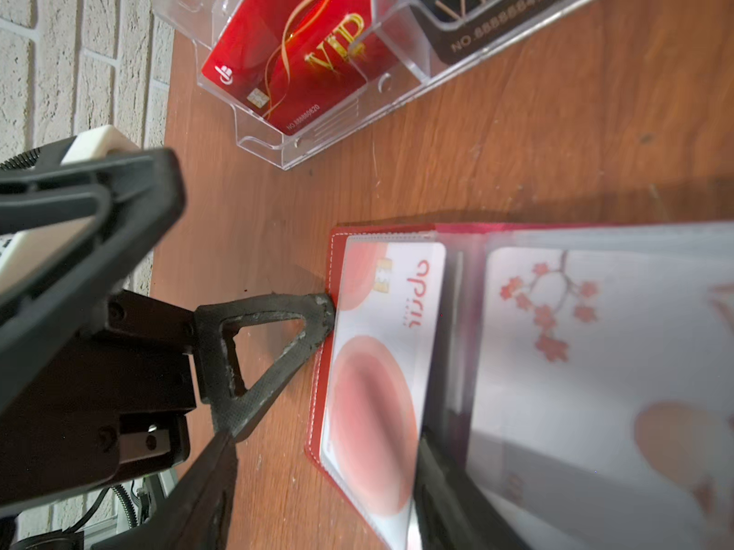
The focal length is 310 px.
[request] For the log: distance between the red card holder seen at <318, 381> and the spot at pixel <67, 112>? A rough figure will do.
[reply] Roughly 55 centimetres.
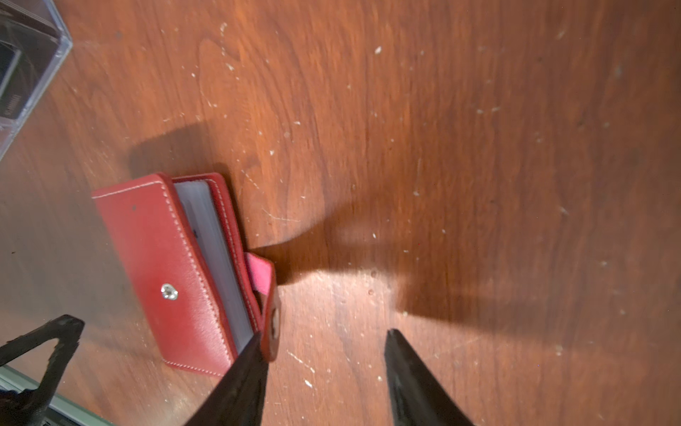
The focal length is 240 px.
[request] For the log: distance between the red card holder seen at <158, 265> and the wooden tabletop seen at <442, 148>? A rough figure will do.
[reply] Roughly 14 centimetres.
